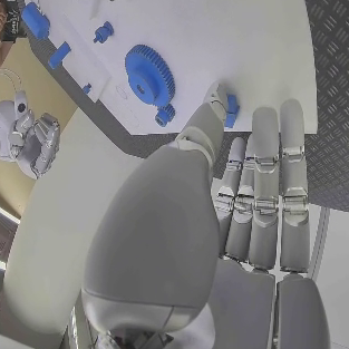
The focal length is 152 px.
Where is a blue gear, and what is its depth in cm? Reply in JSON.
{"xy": [148, 73], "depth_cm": 12.6}
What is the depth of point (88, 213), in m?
1.122
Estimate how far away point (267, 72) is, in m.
0.089
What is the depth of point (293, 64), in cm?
7.5
